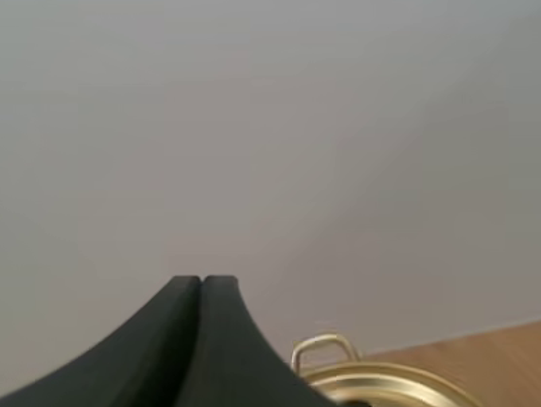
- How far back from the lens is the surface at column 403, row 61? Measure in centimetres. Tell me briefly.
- It's about 45 cm away.
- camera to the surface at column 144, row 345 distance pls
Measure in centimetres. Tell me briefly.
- Close to 8 cm.
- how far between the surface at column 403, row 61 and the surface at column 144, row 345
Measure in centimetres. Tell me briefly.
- roughly 42 cm
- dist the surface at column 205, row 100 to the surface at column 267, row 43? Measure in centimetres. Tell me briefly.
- 7 cm
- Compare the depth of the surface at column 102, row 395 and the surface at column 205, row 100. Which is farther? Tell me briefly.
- Probably the surface at column 205, row 100.
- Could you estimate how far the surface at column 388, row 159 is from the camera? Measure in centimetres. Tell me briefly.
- I'd say 48 cm.
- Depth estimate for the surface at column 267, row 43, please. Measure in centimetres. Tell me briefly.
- It's roughly 43 cm from the lens.
